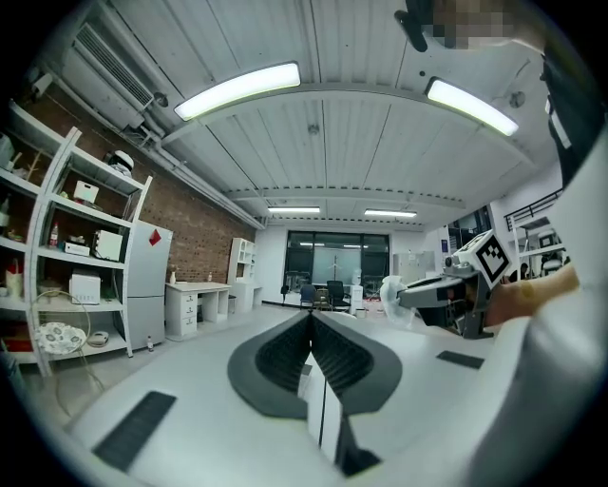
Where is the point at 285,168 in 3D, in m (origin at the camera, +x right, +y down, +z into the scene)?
(-0.360, -1.272, 2.328)

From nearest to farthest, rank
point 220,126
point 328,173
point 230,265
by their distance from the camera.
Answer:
point 220,126
point 328,173
point 230,265

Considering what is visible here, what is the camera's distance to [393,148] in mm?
1613

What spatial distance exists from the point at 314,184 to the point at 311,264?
271.6 cm

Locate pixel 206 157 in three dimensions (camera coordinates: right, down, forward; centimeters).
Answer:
(-171.1, -145.1, 196.5)

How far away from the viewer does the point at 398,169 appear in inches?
78.65

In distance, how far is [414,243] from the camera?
163.69 inches

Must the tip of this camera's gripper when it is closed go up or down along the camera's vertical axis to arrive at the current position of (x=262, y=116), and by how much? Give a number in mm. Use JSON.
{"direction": "up", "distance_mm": 1541}

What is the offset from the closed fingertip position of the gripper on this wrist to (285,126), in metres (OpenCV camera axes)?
(-0.266, -1.495, 1.383)

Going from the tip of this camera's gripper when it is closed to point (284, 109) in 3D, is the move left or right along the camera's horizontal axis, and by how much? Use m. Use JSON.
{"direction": "left", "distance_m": 0.251}

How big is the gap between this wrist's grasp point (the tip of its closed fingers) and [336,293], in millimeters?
3904

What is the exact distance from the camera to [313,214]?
4.307 metres

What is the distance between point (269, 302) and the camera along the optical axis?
429.0cm

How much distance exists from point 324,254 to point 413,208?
2.963 meters

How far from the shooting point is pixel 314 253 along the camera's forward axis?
186.43 inches

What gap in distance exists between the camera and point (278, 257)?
4604mm

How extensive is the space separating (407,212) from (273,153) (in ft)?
9.353

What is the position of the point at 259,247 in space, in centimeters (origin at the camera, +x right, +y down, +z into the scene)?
(-157.5, 20.6, 473.4)

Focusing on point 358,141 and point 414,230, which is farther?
point 414,230

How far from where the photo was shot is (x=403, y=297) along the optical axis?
0.193 meters

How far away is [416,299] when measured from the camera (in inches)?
6.98

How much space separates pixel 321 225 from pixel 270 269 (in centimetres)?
220.8

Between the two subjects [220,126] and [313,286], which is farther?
[313,286]

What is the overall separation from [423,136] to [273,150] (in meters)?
2.095

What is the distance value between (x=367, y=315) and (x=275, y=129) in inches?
173.15

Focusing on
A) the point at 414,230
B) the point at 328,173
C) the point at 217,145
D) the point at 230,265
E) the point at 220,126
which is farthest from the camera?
the point at 414,230

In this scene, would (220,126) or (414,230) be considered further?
(414,230)
